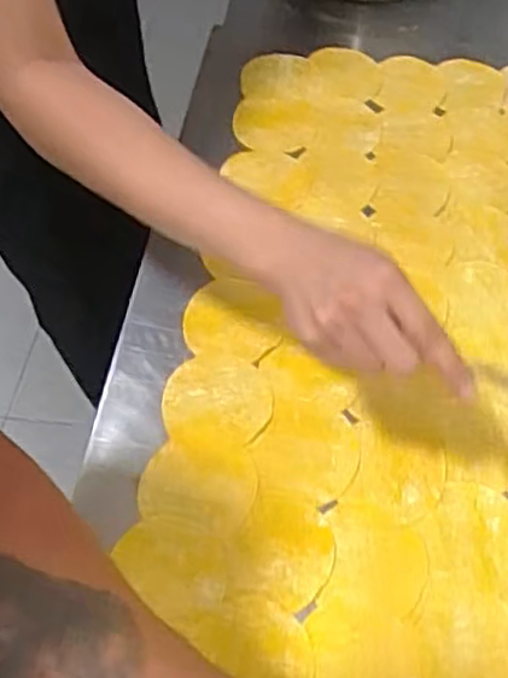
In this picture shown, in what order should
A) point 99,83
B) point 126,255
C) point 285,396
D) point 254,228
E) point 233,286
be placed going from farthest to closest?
point 126,255
point 233,286
point 285,396
point 99,83
point 254,228

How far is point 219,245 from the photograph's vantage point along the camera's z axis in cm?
49.3

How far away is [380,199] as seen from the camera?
0.72m

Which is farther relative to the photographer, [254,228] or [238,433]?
[238,433]

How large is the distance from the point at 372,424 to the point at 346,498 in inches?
2.52

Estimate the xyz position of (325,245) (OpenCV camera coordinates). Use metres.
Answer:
(0.043, -0.055, 0.456)

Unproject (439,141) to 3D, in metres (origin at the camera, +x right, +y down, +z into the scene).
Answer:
(0.182, -0.193, 0.741)

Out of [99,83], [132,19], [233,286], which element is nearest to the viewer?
[99,83]

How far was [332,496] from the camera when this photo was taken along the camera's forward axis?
0.55m

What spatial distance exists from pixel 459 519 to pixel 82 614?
29.5 centimetres

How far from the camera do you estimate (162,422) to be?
23.29 inches

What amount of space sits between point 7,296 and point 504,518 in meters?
1.57

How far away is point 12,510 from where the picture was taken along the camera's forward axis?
1.190 ft

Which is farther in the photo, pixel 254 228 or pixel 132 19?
pixel 132 19

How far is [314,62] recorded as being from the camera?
806mm

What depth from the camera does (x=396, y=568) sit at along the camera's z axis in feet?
1.70

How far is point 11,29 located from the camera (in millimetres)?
488

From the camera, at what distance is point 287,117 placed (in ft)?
2.51

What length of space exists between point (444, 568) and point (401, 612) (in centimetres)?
4.2

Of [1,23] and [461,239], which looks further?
[461,239]

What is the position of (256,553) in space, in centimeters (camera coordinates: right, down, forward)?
(0.2, 14.6, 52.5)

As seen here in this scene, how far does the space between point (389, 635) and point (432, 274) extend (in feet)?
1.03

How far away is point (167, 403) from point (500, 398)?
0.26 m
